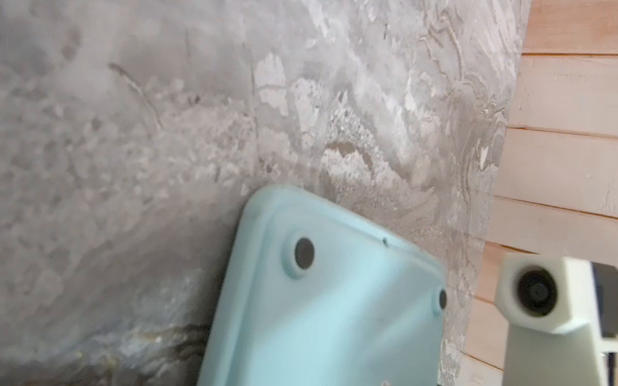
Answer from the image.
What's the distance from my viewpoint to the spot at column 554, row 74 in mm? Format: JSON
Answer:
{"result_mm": 371}
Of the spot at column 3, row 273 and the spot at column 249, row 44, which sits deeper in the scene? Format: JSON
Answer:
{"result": "spot at column 249, row 44"}
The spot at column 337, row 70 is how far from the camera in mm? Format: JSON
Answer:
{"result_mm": 125}
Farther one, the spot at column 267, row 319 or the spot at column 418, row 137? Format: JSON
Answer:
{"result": "spot at column 418, row 137"}
